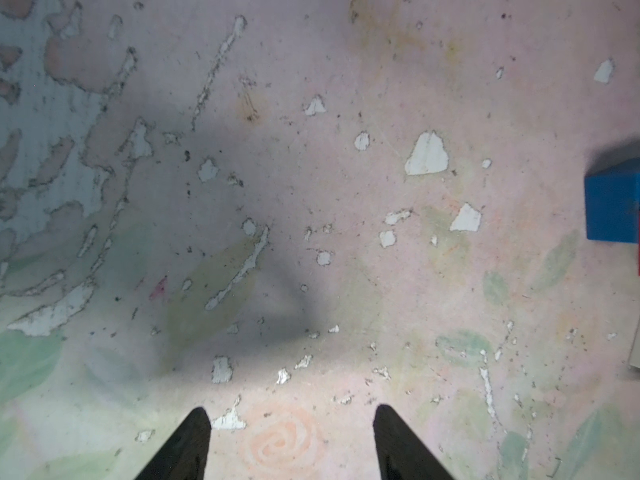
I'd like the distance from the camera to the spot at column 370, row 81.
11.4 cm.
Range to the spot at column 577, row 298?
16.6 cm.
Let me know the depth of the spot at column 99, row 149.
8.8 cm.
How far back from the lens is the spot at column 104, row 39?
8.5 cm.
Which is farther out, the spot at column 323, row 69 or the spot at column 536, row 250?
The spot at column 536, row 250.
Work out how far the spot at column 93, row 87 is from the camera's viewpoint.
8.6 cm.
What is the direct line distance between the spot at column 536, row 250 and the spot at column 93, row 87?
20.5 cm.
